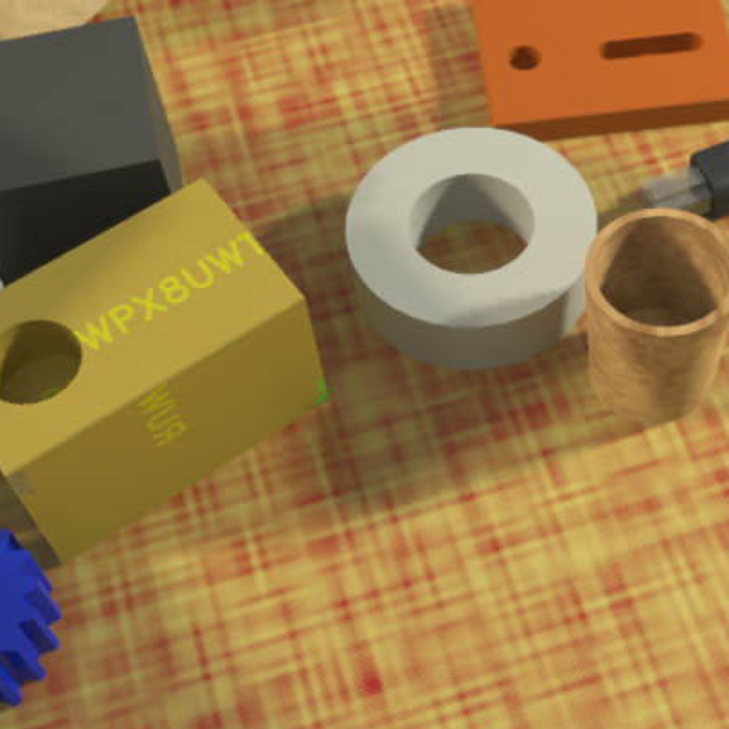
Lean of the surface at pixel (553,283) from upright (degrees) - 90°
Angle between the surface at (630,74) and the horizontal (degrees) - 0°
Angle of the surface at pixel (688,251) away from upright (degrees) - 3°
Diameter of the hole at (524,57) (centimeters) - 1 centimetre
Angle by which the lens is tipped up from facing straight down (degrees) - 33°
